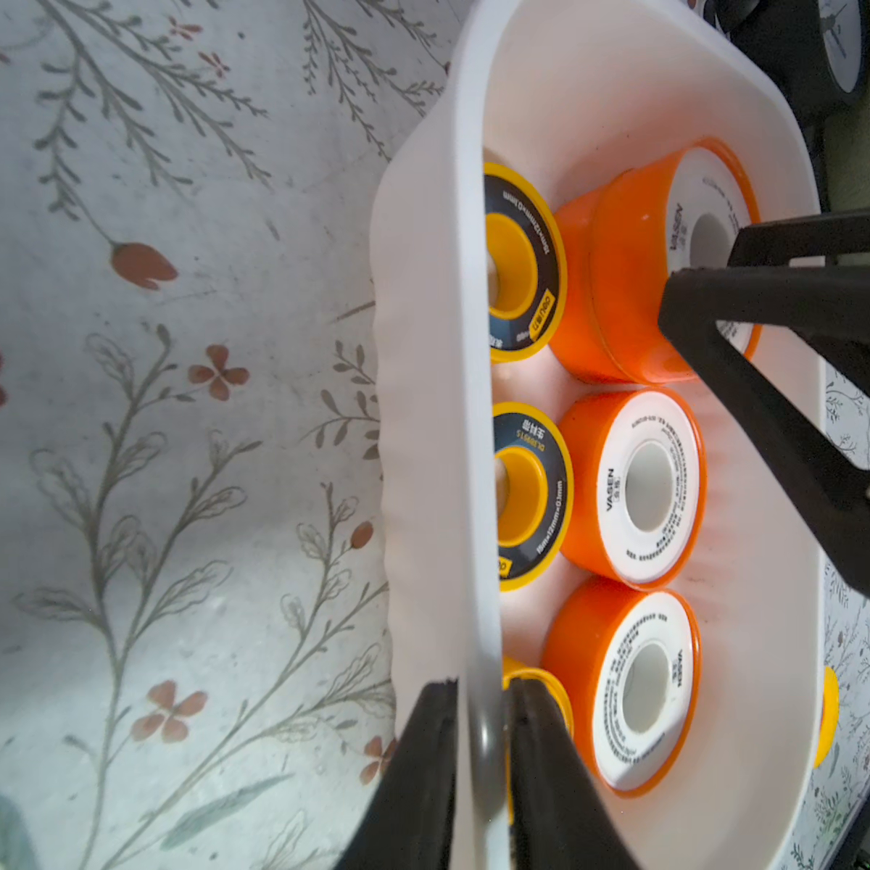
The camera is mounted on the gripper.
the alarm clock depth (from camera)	23.0 centimetres.
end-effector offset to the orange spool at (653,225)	Right 4.5 centimetres, up 7.4 centimetres, forward 8.7 centimetres.
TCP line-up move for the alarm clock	Right 14.8 centimetres, up 13.7 centimetres.
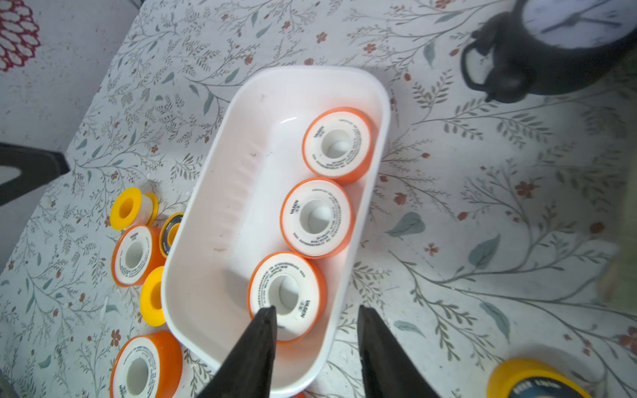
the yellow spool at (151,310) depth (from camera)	24.7 centimetres.
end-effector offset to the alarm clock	Right 19.3 centimetres, up 11.0 centimetres, forward 14.9 centimetres.
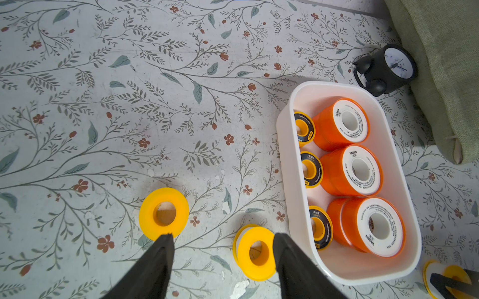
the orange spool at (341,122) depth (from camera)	25.7 centimetres.
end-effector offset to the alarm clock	Right 31.5 centimetres, up 6.9 centimetres, forward 29.5 centimetres.
